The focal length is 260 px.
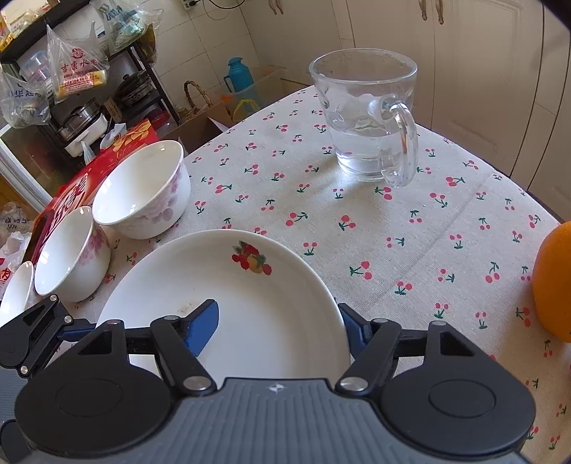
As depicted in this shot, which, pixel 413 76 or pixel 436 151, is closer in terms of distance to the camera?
pixel 413 76

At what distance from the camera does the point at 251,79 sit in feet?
4.307

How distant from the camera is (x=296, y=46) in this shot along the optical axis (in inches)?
43.56

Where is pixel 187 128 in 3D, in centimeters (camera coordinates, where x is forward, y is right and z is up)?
(85.7, -32.1, 42.0)

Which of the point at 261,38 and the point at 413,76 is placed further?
the point at 261,38

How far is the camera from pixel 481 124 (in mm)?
624

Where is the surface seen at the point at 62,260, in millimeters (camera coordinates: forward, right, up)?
(239, -252, -18)

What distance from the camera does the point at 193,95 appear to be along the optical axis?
1.376 metres

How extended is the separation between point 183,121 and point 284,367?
1.277 metres

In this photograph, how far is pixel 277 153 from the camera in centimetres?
26.4

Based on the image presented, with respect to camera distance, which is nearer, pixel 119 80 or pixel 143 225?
pixel 143 225

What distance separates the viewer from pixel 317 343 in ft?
0.404

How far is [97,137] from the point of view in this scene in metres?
0.929

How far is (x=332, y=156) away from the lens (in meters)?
0.241

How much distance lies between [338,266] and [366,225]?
4.1cm

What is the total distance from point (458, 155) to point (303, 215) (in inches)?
6.48

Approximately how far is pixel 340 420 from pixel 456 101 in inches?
39.76
